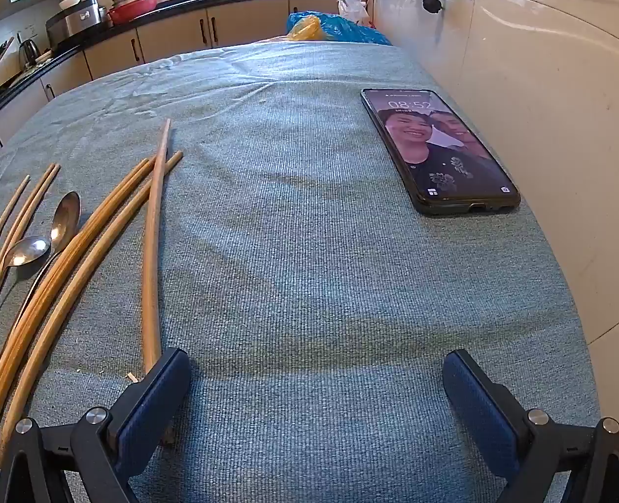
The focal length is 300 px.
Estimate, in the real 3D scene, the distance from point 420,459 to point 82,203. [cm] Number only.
25.4
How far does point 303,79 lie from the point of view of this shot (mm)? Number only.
286
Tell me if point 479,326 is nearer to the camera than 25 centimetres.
Yes.
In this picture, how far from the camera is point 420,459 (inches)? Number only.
3.3
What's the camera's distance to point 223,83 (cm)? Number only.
29.2
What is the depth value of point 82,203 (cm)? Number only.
17.7
